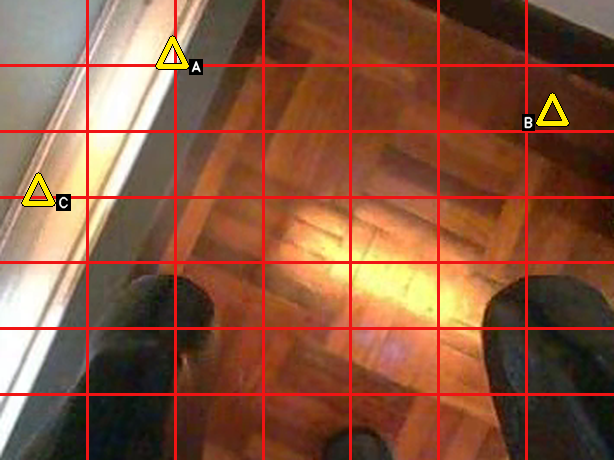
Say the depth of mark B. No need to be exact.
67 centimetres
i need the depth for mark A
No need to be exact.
54 centimetres
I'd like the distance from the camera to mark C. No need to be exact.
50 centimetres
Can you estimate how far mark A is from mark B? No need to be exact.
36 centimetres
